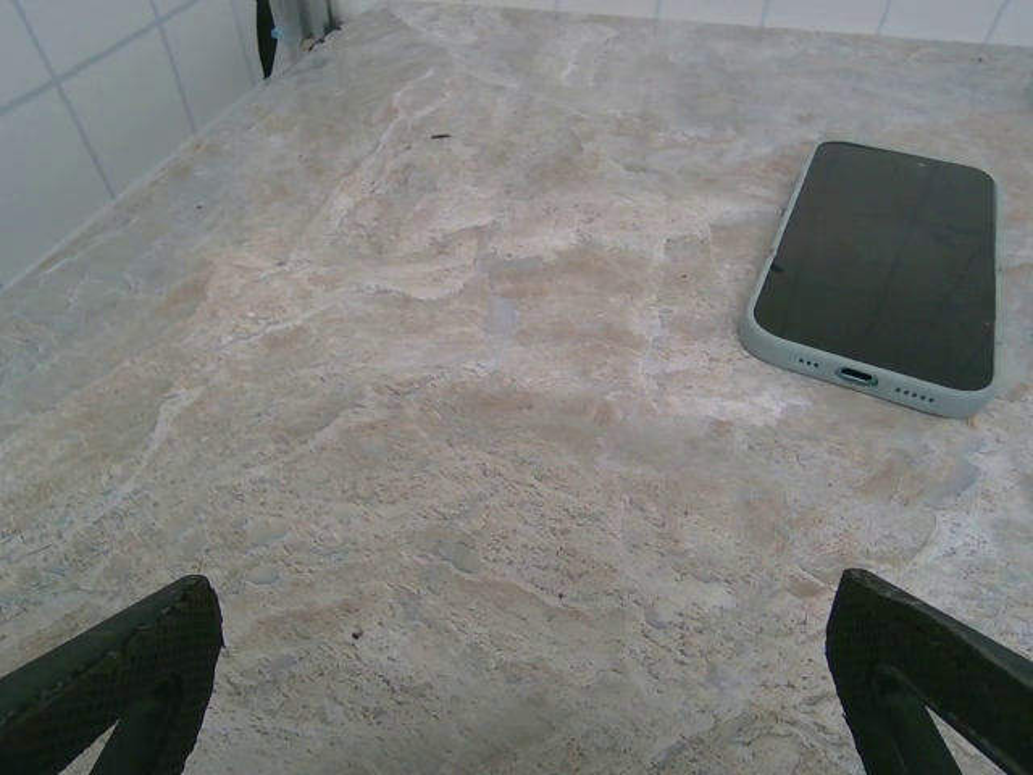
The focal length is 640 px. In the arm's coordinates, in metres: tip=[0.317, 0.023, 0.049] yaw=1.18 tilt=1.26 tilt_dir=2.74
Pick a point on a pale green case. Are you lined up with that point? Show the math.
Pale green case: at (807, 362)
Spot straight below the gripper: (518, 712)
Gap right in the picture: about 0.088 m
Gap up in the picture: about 0.098 m
Picture right, in the arm's axes = (cos(yaw), sin(yaw)) = (cos(1.18), sin(1.18)) = (0.381, 0.925)
Picture up, in the arm's axes = (-sin(yaw), cos(yaw)) = (-0.925, 0.381)
Move = gap right * picture right + gap up * picture up = 0.088 * (0.381, 0.925) + 0.098 * (-0.925, 0.381) = (-0.057, 0.119) m
New position = tip + move = (0.317, 0.023) + (-0.057, 0.119) = (0.260, 0.142) m
Distance to move = sqrt((-0.057)^2 + 0.119^2) = 0.132 m
Lined up (within 0.02 m)? 0.132 >= 0.02, so no
